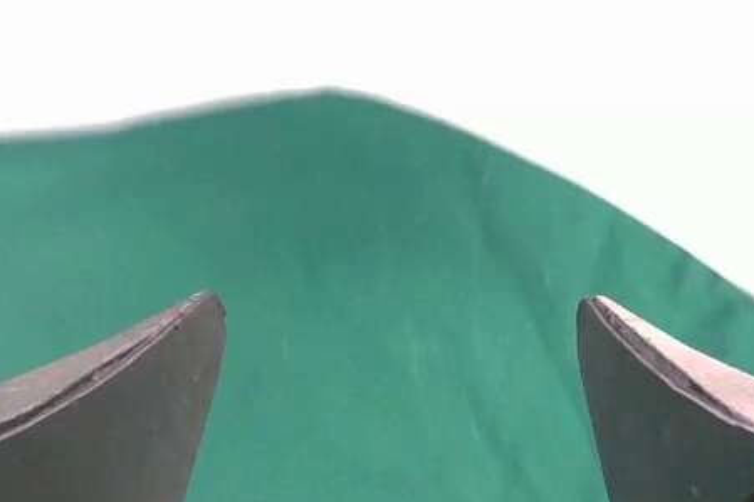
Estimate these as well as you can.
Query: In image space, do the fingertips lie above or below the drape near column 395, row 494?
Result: above
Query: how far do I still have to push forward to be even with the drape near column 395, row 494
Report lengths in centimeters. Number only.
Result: 2.5
